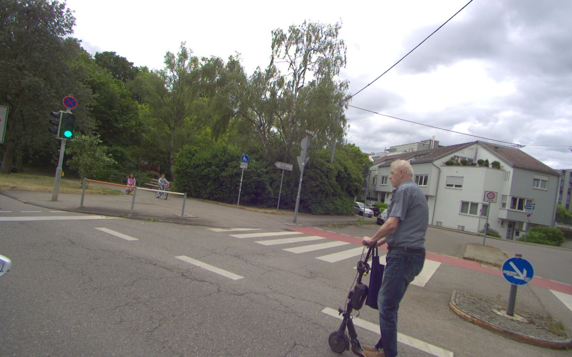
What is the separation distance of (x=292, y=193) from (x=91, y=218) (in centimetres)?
1345

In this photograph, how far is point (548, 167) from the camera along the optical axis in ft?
111

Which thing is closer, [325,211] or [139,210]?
[139,210]

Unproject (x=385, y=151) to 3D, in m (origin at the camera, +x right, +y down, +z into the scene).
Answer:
(23.64, -8.15, 70.43)

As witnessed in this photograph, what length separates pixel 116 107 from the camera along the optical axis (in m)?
27.4

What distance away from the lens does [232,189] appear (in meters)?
18.5

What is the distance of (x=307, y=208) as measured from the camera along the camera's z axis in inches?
817

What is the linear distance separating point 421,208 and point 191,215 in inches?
401

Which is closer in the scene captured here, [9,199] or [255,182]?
[9,199]

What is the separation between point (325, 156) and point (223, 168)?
9.66 metres

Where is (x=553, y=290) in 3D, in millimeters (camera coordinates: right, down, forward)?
(7123, 2687, 7874)

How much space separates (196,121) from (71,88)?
15928mm

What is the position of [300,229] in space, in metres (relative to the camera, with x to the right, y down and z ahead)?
(0.57, 1.85, 13.02)

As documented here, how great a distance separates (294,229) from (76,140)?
1207 centimetres

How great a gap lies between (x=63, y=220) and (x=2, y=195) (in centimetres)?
553

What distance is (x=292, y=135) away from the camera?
19.5 metres

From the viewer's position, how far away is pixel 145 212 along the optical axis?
10463 mm

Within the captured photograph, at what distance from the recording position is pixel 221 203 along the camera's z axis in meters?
18.4

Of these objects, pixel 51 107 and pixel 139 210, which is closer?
pixel 139 210

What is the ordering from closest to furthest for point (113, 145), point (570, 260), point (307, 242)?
point (307, 242)
point (570, 260)
point (113, 145)

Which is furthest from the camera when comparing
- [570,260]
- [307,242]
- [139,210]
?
[570,260]

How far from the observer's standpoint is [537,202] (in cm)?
3213

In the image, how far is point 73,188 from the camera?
1507 cm
